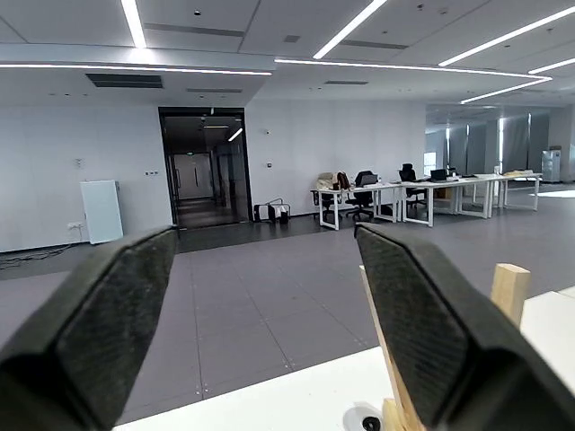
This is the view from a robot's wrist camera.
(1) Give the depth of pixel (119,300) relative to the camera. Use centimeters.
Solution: 6.5 cm
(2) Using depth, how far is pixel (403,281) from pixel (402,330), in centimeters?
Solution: 1.3 cm
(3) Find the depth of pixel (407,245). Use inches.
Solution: 2.7 in
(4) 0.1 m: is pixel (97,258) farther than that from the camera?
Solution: no
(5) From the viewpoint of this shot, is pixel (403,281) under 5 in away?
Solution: yes
